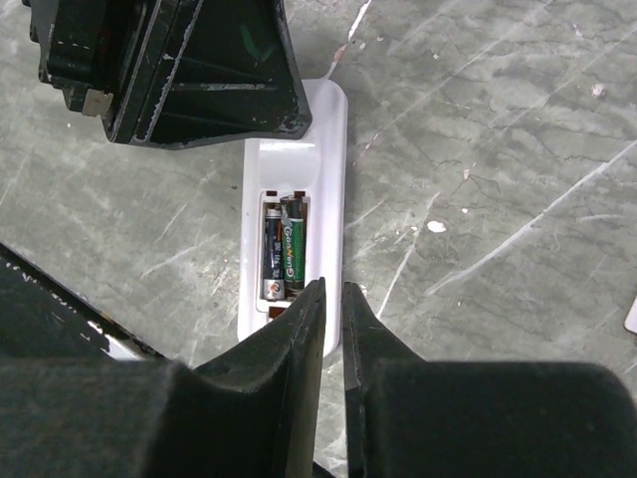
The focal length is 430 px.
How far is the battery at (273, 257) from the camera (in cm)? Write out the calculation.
Physical size ~ 4.4 cm
Opposite edges: (273, 205), (273, 300)
Size in pixels = 300 - 205 = 95 px
Depth = focal length * physical size / size in pixels = 430 * 4.4 / 95 = 19.9 cm
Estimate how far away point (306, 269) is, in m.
0.20
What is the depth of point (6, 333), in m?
0.25
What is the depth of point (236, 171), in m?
0.23
